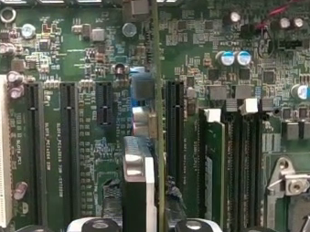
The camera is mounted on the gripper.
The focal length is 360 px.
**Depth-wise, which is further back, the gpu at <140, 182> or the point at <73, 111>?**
The point at <73, 111> is further.

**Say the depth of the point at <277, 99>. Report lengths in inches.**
It's 8.8 inches away.

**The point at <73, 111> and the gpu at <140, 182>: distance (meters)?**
About 0.095 meters.

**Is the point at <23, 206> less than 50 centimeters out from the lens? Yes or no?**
yes

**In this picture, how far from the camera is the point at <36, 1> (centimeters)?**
Approximately 18.5 centimeters.

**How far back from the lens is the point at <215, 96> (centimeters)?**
Approximately 21.4 centimeters.

